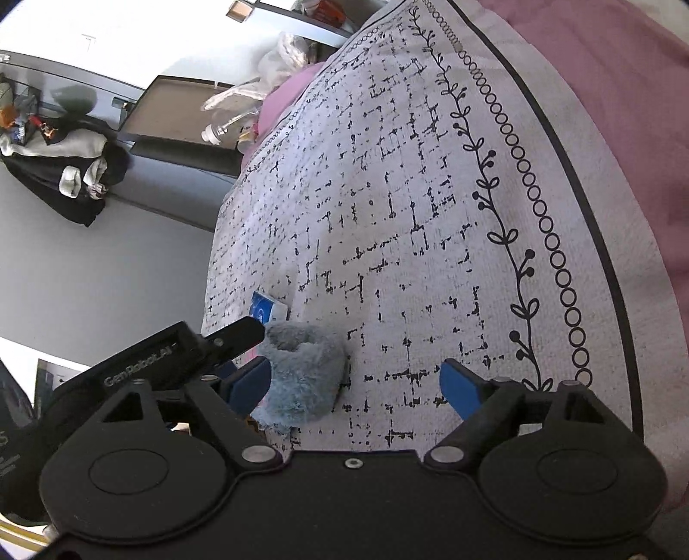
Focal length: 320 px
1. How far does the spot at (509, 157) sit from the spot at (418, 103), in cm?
Somewhere around 12.8 cm.
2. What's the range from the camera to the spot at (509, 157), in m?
Estimated at 0.187 m.
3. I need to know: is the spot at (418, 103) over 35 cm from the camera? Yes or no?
no
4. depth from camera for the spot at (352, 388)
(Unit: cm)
Roughly 24.7 cm from the viewpoint.
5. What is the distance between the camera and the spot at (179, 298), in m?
I'd estimate 1.531 m.
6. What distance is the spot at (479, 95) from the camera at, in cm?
21.4 cm or so.
